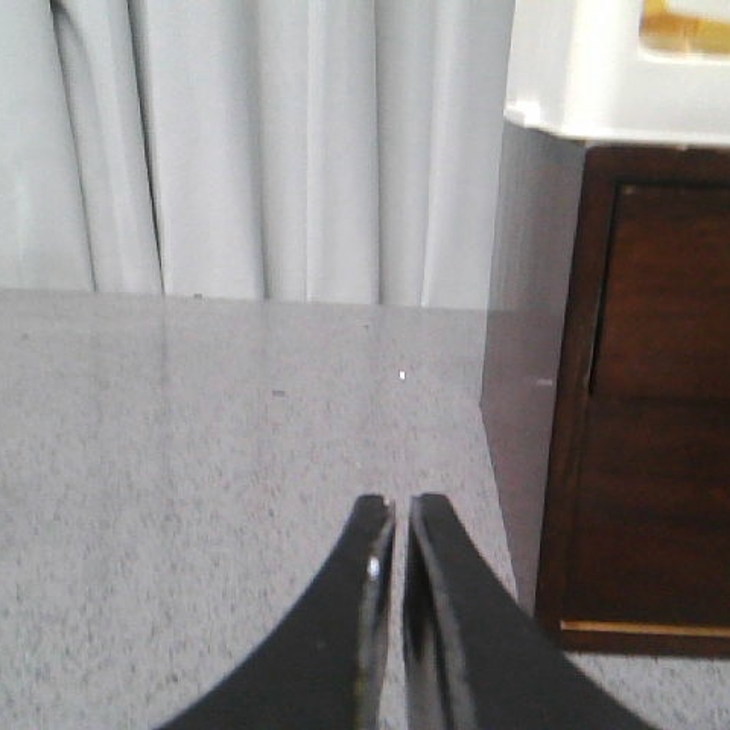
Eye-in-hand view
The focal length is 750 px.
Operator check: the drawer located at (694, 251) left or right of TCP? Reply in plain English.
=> right
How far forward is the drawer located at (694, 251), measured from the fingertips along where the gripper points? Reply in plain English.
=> Close to 16.3 centimetres.
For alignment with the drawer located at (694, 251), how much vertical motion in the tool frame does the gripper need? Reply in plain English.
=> You need 0.5 centimetres up.
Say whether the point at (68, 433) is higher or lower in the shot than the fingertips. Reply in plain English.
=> In the shot, the point at (68, 433) appears higher than the fingertips.
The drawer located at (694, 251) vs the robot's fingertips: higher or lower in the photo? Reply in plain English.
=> The drawer located at (694, 251) is higher in the photo.
